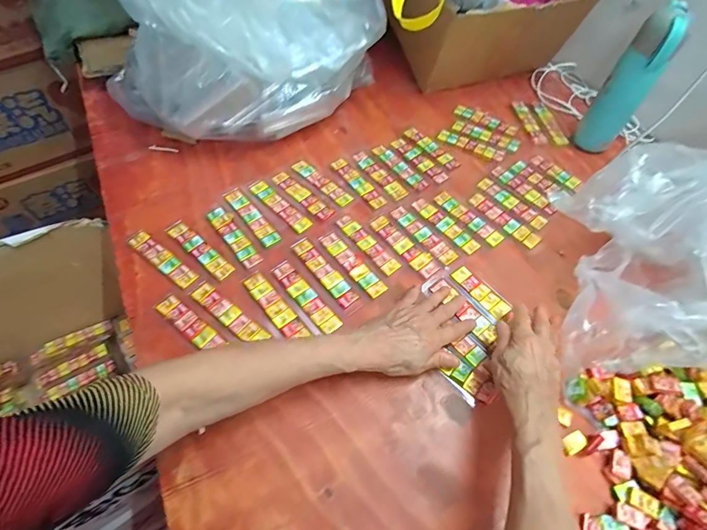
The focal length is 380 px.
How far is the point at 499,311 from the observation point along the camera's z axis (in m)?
0.488

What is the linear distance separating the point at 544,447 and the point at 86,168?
1.354 m

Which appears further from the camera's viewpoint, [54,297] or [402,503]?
[54,297]

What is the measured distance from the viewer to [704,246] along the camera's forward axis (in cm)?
42.7

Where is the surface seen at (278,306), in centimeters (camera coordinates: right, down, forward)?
(-9.6, 5.3, 48.2)

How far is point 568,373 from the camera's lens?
0.432 m

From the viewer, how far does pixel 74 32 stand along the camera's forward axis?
0.756 meters

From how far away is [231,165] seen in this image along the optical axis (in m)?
0.617

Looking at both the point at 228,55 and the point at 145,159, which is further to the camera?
the point at 145,159

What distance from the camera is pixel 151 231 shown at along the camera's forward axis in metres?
0.534

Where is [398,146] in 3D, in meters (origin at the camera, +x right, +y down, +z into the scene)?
(0.078, -0.206, 0.654)

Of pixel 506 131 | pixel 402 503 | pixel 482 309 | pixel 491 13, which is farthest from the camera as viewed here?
pixel 506 131

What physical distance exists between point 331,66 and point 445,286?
0.390m

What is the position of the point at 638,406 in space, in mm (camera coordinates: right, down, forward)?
(318, 158, 422)

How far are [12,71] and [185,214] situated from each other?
2.549 ft

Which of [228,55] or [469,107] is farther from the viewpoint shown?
[469,107]

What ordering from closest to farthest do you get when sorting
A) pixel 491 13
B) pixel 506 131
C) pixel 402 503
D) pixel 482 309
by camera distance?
pixel 402 503 → pixel 482 309 → pixel 491 13 → pixel 506 131

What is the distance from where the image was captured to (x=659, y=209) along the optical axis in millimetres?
443

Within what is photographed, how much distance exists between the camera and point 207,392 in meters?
0.333

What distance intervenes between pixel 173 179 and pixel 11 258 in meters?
0.304

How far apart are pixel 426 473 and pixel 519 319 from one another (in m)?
0.194

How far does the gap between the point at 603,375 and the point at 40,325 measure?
929mm

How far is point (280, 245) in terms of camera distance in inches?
21.06
